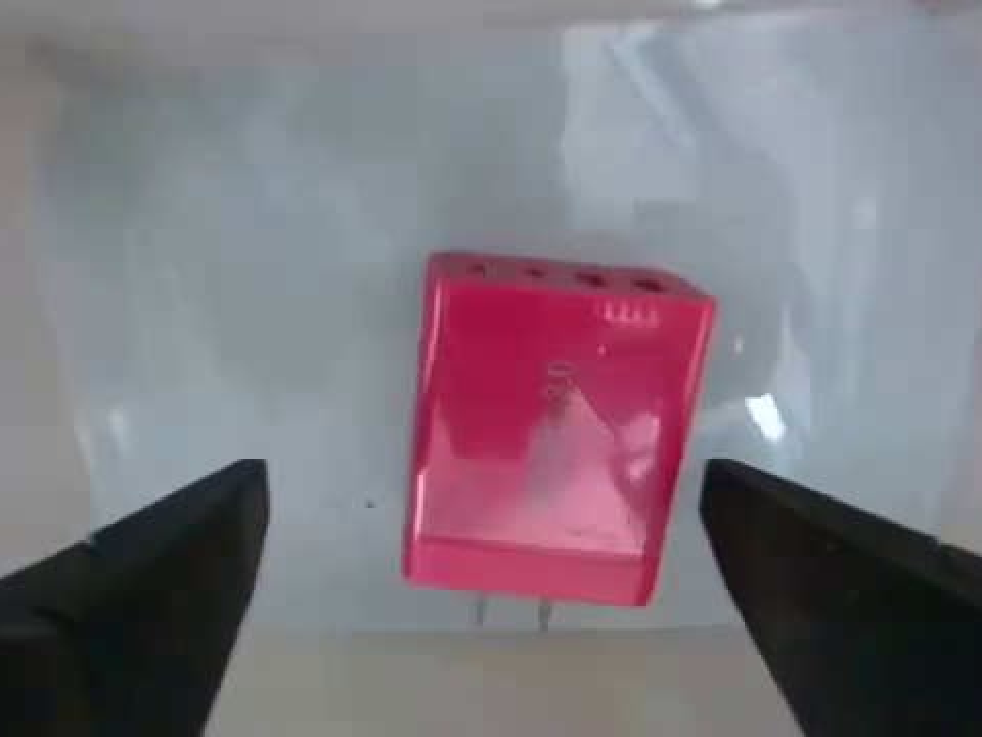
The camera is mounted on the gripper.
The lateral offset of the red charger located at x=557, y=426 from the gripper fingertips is 1.0 centimetres to the right.
